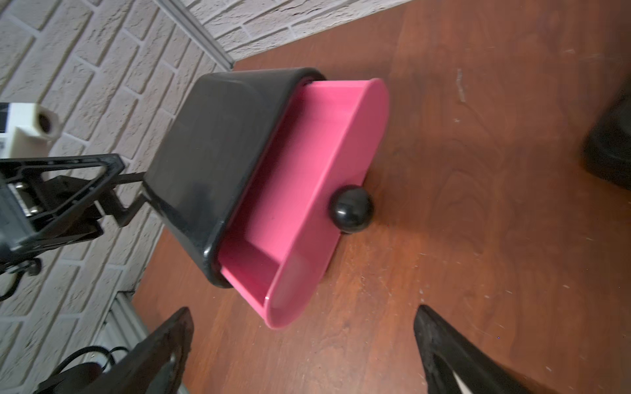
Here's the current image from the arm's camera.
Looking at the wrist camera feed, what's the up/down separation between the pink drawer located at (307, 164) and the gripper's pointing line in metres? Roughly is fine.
Up 0.02m
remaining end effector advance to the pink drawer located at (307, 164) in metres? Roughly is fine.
Approx. 0.12m
